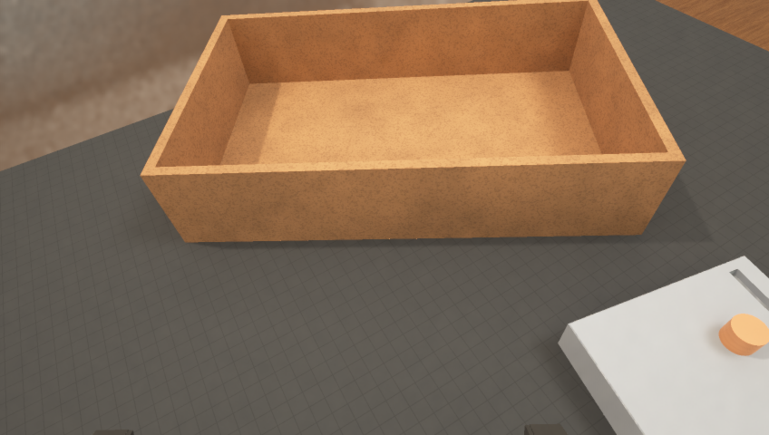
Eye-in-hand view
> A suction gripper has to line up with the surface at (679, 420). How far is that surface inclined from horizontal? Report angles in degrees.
0°.
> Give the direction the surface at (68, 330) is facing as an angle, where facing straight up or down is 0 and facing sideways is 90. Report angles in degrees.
0°.
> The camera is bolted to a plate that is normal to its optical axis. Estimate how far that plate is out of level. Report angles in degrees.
40°.
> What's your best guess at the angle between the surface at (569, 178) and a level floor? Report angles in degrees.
90°.
